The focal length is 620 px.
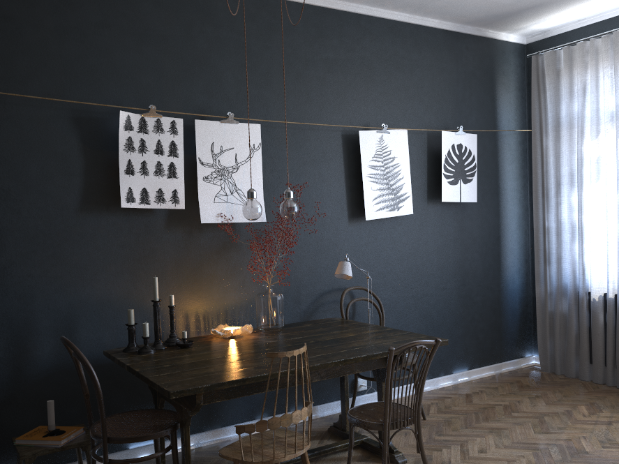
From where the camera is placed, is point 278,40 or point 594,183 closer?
point 278,40

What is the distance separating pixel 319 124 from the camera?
14.2 feet

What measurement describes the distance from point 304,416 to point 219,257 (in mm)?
1535

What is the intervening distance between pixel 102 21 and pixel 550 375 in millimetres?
4418

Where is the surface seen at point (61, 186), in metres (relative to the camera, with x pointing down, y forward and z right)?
(-0.26, 3.55, -1.41)

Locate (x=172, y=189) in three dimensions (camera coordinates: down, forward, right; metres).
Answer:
(-0.26, 3.79, -0.83)

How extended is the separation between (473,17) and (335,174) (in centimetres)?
178

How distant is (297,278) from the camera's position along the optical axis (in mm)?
4366

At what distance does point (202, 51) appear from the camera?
4.00 metres

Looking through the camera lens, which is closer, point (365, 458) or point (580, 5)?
point (365, 458)

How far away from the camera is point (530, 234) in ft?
18.6

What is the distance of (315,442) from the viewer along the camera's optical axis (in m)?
3.93

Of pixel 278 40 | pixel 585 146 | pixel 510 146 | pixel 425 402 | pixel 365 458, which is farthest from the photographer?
pixel 510 146

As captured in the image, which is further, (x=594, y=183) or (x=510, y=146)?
(x=510, y=146)

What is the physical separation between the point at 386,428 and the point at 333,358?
16.7 inches

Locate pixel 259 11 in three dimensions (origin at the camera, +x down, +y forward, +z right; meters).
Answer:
(-1.49, 4.21, -0.34)

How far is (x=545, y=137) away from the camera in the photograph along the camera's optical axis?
17.5 ft

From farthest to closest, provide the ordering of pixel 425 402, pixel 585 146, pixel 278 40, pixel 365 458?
pixel 585 146 > pixel 425 402 > pixel 278 40 > pixel 365 458

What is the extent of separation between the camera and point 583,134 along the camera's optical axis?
5.01 m

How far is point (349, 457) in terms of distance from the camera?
326cm

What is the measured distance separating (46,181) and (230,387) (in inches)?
62.6

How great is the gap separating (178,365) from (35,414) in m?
1.03

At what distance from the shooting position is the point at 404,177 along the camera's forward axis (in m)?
4.76
